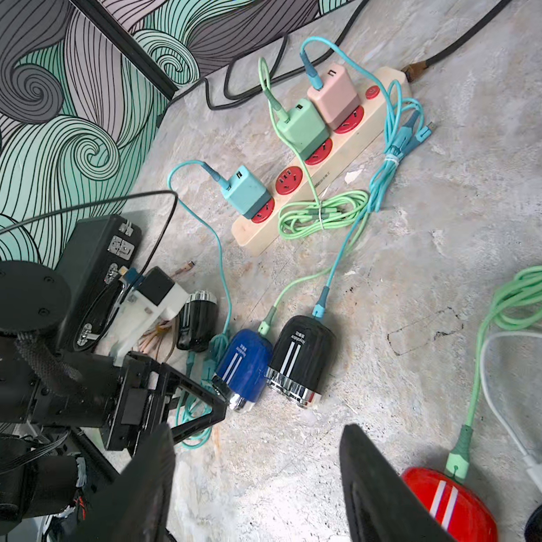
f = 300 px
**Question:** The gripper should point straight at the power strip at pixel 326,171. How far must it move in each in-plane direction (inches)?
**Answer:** 3.3 inches to the right / 0.9 inches up

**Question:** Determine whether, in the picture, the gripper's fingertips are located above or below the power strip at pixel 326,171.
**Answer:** below

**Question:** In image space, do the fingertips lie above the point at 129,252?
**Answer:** no

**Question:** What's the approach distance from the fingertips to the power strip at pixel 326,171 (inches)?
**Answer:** 11.7 inches

